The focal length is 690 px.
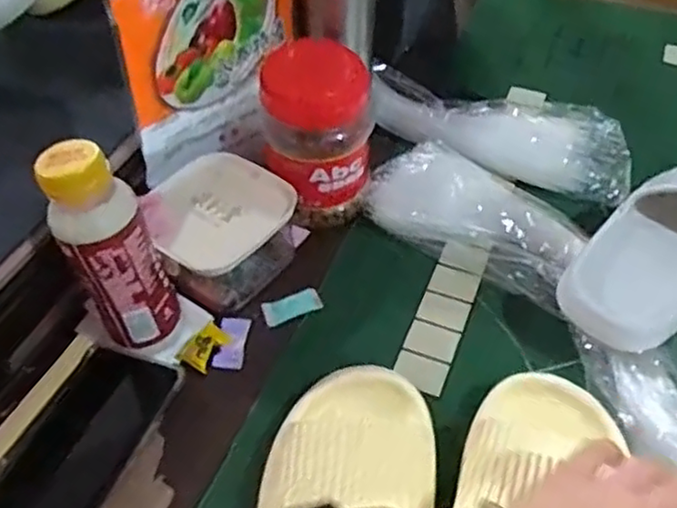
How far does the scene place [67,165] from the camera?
0.408 metres

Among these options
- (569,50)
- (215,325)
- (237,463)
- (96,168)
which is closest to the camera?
(96,168)

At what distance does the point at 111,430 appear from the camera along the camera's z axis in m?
0.611

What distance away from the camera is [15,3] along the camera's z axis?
22.55 inches

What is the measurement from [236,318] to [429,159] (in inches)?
8.54

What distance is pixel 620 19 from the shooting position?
2.782ft

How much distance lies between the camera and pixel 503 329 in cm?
53.2

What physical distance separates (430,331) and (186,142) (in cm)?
25.2

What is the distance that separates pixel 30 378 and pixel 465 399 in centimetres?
31.7

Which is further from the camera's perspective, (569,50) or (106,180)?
(569,50)

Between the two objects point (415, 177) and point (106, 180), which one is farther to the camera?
point (415, 177)

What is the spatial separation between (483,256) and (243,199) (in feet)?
0.680

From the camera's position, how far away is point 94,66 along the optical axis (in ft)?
2.280

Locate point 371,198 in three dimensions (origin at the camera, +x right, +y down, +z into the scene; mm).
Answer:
(29, -48, 599)

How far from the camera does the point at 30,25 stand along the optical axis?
605 millimetres

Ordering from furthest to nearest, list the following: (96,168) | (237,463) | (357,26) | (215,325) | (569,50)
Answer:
(569,50) → (357,26) → (215,325) → (237,463) → (96,168)

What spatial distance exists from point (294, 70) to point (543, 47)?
40.9 cm

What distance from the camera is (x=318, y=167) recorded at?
1.860 feet

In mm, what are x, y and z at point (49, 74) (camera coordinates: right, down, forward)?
(-275, -171, 661)

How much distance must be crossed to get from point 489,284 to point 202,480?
268 mm

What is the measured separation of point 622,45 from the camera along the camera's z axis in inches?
31.89

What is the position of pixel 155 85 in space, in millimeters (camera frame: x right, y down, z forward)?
(-132, -121, 498)

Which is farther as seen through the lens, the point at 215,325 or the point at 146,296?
the point at 215,325
